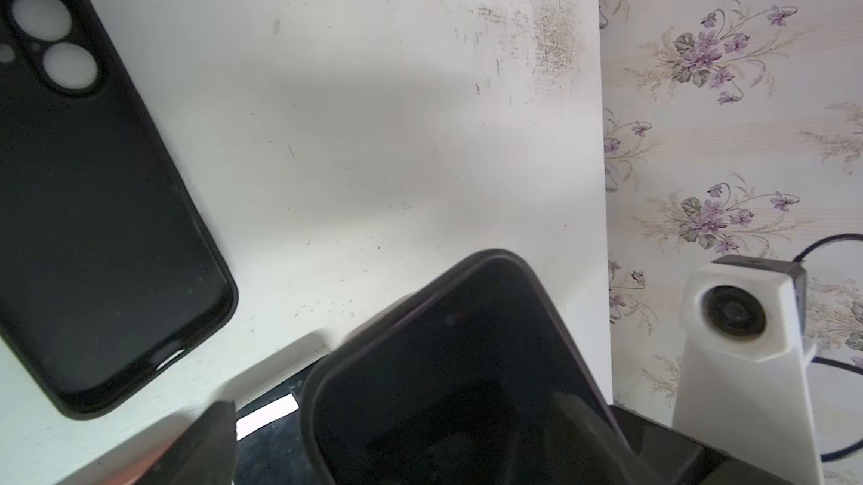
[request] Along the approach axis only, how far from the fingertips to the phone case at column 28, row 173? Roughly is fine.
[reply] 0.07 m
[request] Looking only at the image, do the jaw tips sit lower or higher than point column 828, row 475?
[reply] higher
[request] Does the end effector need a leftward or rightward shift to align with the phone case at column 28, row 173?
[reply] left
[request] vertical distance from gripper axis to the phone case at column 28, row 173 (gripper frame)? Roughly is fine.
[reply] up: 0.03 m
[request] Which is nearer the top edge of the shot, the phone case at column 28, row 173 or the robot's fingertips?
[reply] the phone case at column 28, row 173
